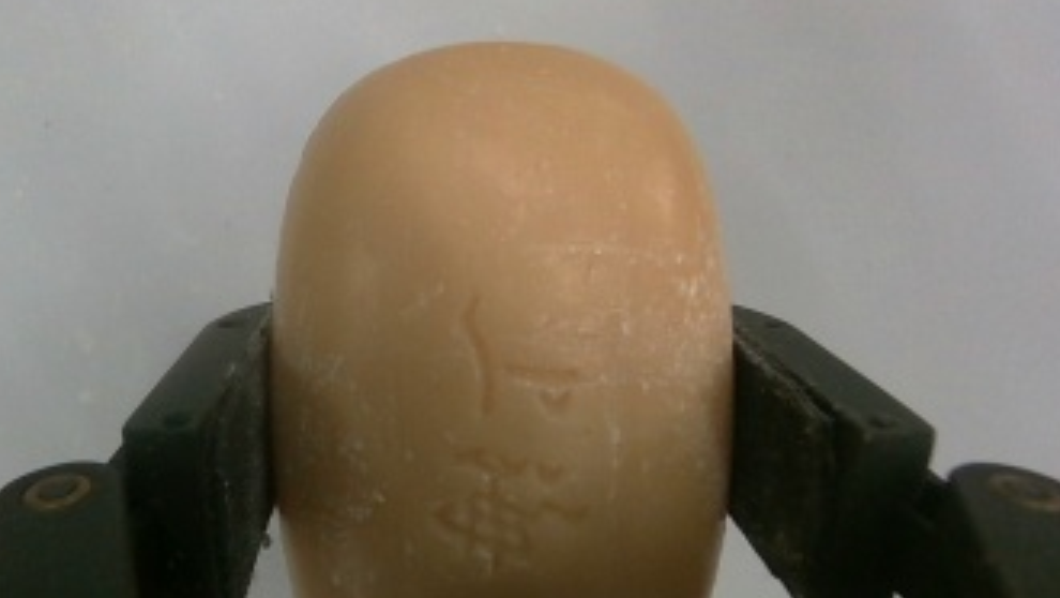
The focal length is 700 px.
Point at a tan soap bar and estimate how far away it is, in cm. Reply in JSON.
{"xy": [499, 319], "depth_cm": 6.6}
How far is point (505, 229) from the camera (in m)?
0.066
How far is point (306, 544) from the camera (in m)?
0.075
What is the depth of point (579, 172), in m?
0.068
